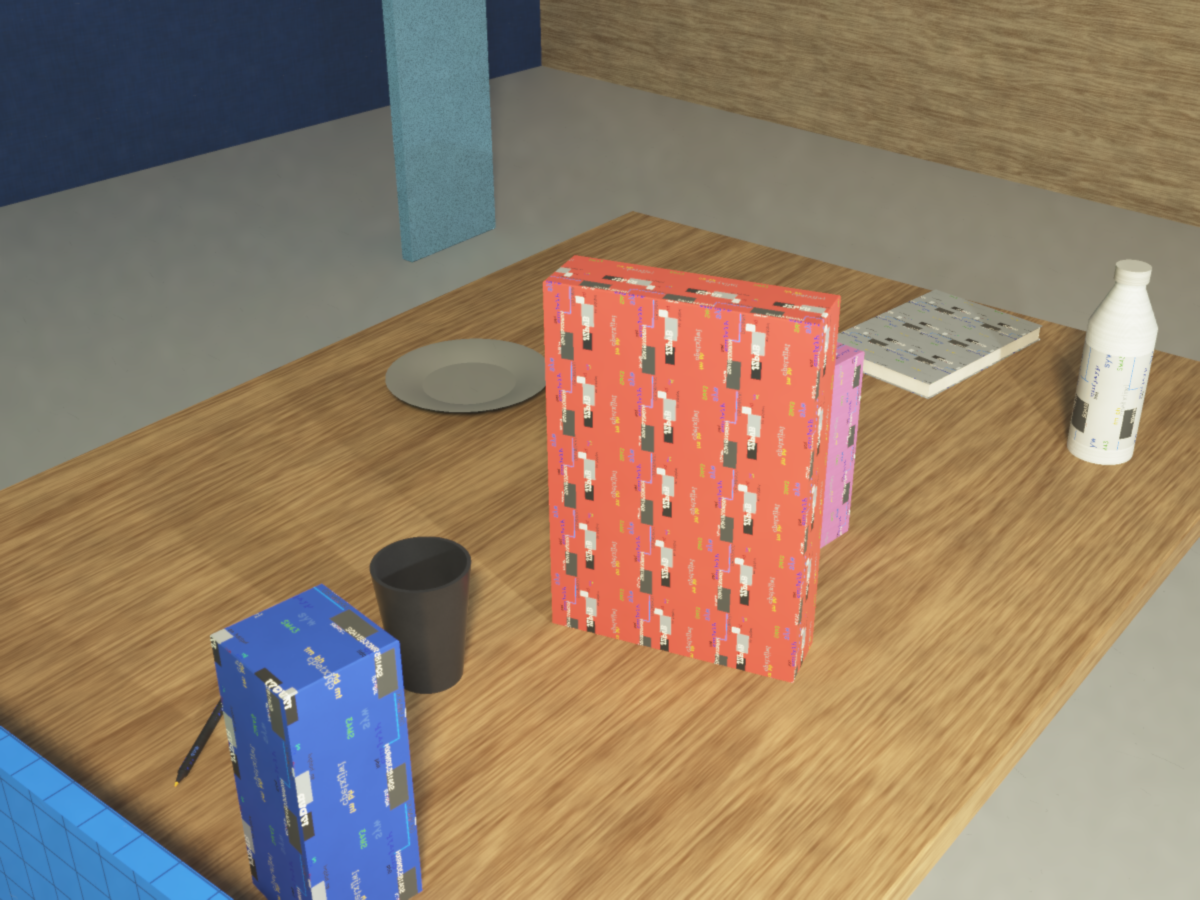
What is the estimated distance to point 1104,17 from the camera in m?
3.76

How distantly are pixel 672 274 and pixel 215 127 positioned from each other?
3.73 meters

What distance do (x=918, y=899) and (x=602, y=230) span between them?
0.93 meters

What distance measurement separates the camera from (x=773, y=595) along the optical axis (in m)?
1.02

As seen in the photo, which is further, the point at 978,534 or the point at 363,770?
the point at 978,534

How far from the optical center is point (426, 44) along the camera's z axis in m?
3.41

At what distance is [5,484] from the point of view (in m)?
2.65

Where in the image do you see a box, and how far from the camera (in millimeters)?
(688, 459), 992 millimeters

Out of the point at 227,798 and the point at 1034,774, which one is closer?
the point at 227,798

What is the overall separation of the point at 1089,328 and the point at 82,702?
0.90m

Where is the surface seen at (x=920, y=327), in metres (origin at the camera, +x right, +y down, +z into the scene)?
(0.349, -0.133, 1.553)

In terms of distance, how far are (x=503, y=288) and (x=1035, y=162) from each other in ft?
9.12

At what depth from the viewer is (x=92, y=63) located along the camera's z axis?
403.9 cm

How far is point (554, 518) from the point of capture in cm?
106.4

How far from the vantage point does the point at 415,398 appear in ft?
4.67

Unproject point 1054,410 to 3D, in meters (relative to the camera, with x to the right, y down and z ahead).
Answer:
(0.452, -0.039, 1.418)

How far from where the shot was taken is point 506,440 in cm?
137.2

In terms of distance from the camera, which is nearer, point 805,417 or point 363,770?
point 363,770
